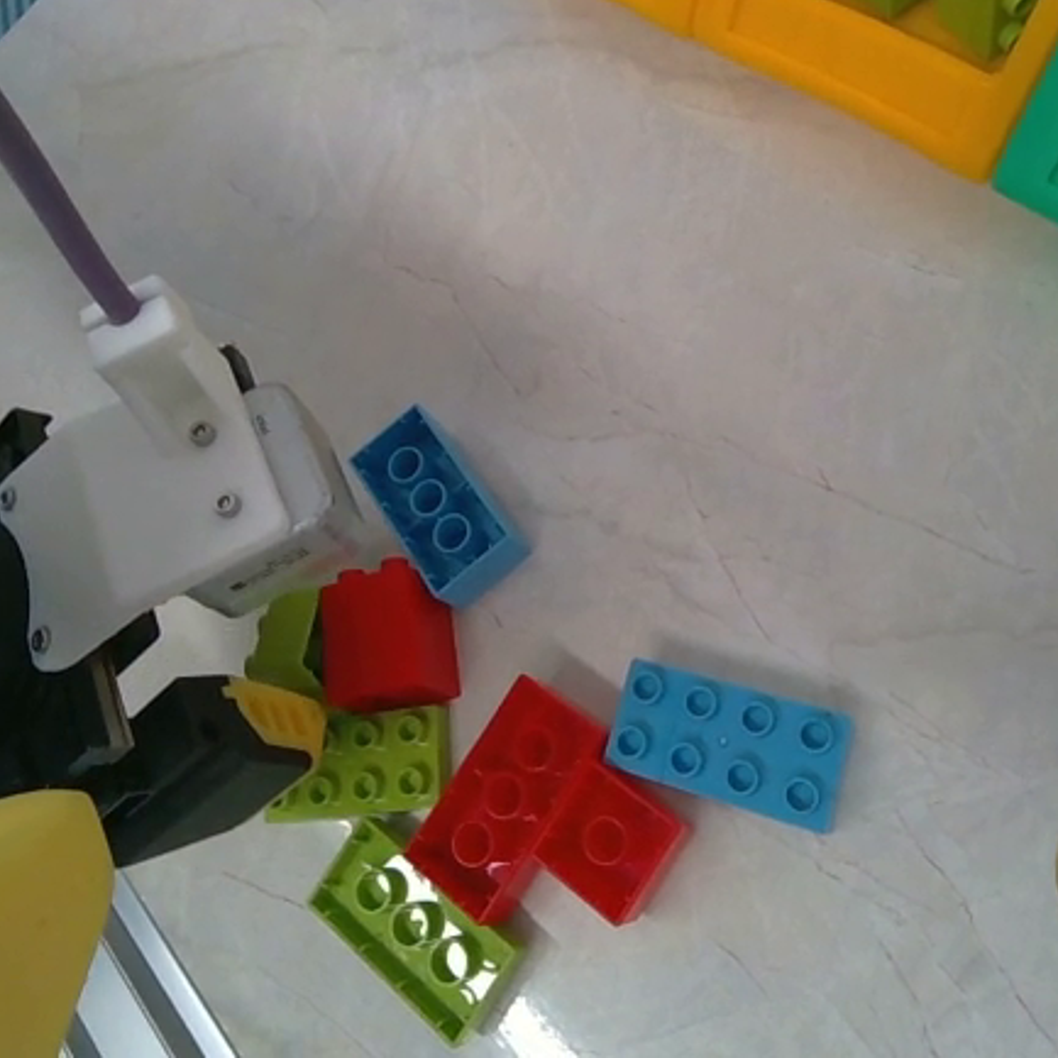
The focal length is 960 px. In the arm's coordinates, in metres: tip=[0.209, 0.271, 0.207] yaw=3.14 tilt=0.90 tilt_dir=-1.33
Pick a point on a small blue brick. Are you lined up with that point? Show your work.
Small blue brick: pixel (753, 751)
Where the gripper would land if lowered straight down: (787, 863)
Gap right in the image ≈ -0.004 m
Gap up in the image ≈ 0.028 m
Image right, in the arm's axes = (cos(yaw), sin(yaw)) = (cos(3.14), sin(3.14)) = (-1.000, 0.002)
Image up, in the arm's axes = (-sin(yaw), cos(yaw)) = (-0.002, -1.000)
Move = gap right × image right + gap up × image up = -0.004 × (-1.000, 0.002) + 0.028 × (-0.002, -1.000) = (0.004, -0.028) m
Goal = tip + move = (0.209, 0.271) + (0.004, -0.028) = (0.213, 0.243) m
Length of the move = √(0.004² + (-0.028)²) = 0.028 m
Lined up (within 0.02 m)? 0.028 ≥ 0.02, so no
